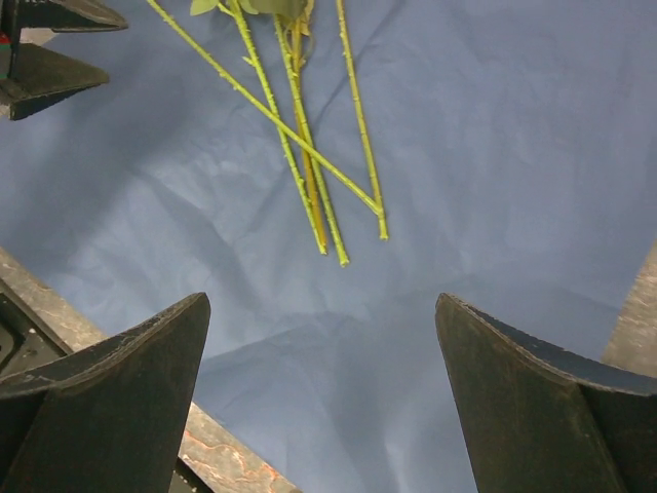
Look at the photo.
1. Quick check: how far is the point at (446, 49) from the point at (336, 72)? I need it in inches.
3.7 inches
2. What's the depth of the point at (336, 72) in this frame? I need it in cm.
34.6 centimeters
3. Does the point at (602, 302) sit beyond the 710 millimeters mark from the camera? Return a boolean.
false
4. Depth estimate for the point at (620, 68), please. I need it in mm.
318 millimeters
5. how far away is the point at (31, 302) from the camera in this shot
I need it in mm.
342 millimeters
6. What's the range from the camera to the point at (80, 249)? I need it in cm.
34.5 centimeters
